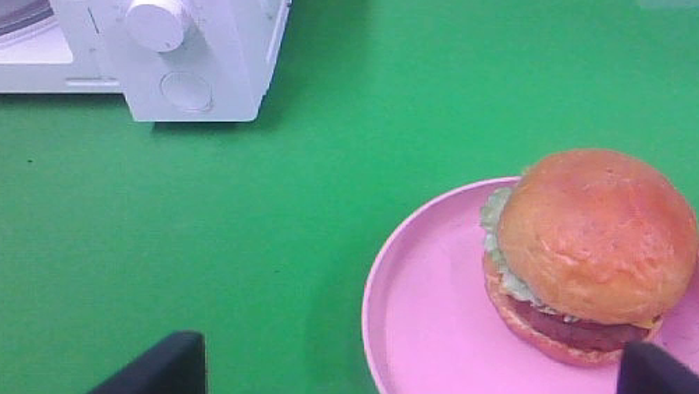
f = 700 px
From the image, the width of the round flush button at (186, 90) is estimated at 3 cm.
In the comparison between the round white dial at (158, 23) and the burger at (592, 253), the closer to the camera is the burger.
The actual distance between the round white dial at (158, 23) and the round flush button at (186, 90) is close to 7 cm.
